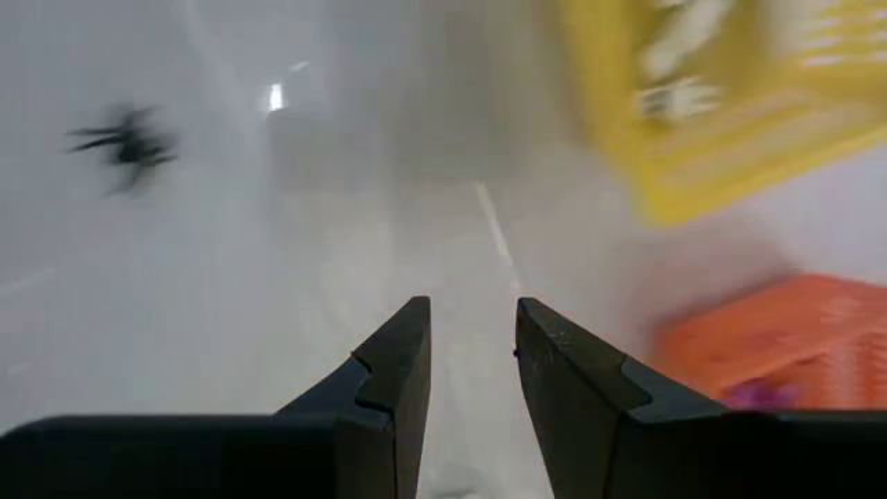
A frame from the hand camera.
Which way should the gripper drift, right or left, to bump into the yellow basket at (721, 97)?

right

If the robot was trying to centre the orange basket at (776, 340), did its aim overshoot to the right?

no

